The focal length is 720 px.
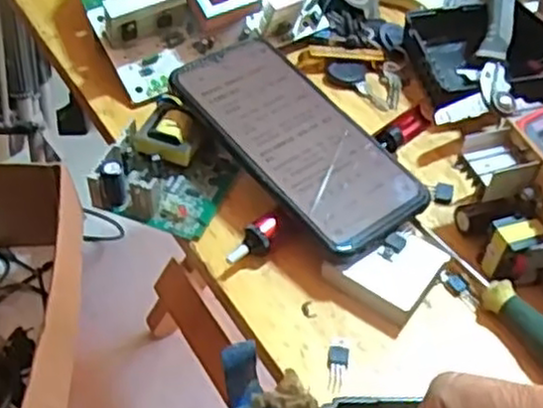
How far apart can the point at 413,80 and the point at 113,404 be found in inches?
24.51

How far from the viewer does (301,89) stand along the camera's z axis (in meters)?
0.46

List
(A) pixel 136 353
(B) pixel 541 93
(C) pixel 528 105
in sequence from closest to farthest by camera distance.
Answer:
(C) pixel 528 105, (B) pixel 541 93, (A) pixel 136 353

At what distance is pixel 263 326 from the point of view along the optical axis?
0.39m

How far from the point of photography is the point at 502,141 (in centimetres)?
41.1

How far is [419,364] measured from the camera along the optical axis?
1.225 feet

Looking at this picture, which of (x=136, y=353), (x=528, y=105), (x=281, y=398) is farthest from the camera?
(x=136, y=353)

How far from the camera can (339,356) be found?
372 mm

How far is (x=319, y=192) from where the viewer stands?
0.41 metres

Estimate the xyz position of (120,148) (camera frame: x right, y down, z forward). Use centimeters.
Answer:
(-9.1, -3.4, 43.5)

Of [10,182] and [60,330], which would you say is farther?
[10,182]

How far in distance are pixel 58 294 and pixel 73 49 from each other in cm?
37.4

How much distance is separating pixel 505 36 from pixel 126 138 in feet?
0.87

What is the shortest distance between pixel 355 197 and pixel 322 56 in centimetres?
15.8

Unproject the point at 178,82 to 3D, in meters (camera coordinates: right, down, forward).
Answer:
(-0.058, -0.075, 0.444)

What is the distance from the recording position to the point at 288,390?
318 mm

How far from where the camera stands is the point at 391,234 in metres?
0.40

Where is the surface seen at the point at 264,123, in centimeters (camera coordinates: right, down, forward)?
(-0.4, -4.8, 43.3)

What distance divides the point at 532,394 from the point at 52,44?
17.03 inches

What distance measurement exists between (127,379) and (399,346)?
65.4cm

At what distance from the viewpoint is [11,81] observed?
894mm

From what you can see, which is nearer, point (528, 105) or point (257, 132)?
point (257, 132)

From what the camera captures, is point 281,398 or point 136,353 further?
point 136,353
